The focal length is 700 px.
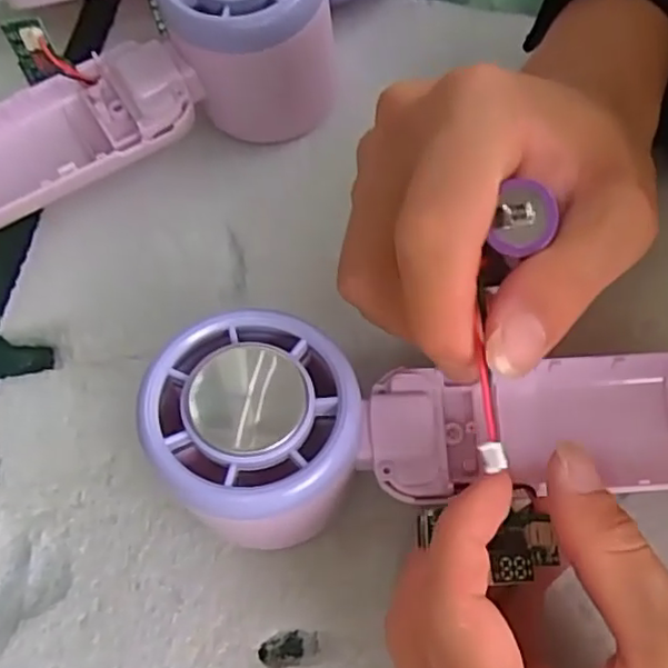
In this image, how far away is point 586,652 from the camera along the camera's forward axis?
18.0 centimetres

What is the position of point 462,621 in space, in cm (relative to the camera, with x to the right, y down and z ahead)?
(2.7, 6.2, 14.1)

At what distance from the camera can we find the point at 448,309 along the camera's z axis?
0.500 feet

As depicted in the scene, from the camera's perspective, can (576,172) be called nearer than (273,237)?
Yes

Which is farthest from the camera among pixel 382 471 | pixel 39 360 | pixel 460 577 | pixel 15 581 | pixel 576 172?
pixel 39 360

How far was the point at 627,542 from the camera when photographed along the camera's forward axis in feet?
0.494

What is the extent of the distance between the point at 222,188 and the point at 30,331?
0.086 m

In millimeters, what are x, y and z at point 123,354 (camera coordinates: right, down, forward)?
(-70, 8, 249)

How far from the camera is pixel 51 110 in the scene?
0.276 m

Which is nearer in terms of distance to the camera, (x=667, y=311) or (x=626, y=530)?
(x=626, y=530)

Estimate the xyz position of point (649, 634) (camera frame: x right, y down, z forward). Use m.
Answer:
(0.068, 0.065, 0.138)

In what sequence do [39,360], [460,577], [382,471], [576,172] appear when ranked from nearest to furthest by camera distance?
[460,577], [576,172], [382,471], [39,360]

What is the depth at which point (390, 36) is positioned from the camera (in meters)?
0.306

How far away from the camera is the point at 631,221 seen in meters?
0.168

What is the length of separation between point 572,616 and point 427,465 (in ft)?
0.200

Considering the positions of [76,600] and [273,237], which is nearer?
[76,600]

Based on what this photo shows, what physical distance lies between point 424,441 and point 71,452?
4.55 inches

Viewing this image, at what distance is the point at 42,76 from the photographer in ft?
0.911

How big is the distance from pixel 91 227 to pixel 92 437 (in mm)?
81

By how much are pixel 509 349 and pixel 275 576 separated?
108 millimetres

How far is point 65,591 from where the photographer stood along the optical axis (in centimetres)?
21.4

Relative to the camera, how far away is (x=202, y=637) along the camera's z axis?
203 mm

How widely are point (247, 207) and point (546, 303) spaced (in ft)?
0.486
